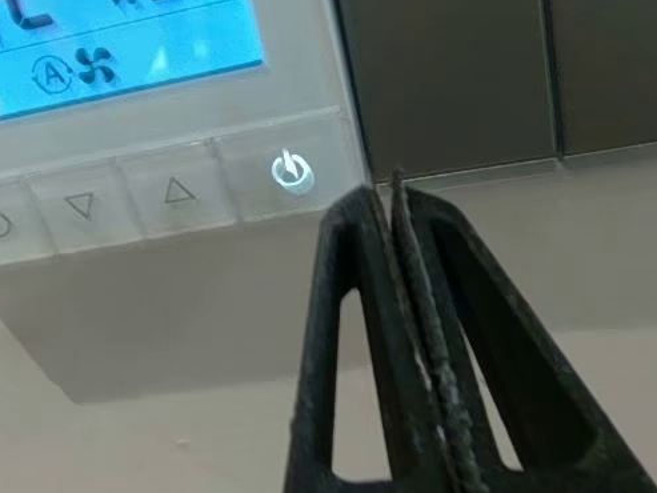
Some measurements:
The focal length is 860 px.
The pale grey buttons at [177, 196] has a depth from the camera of 5.2 inches.
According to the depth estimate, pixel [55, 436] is 7.2 inches from the camera.
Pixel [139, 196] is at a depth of 5.2 inches.
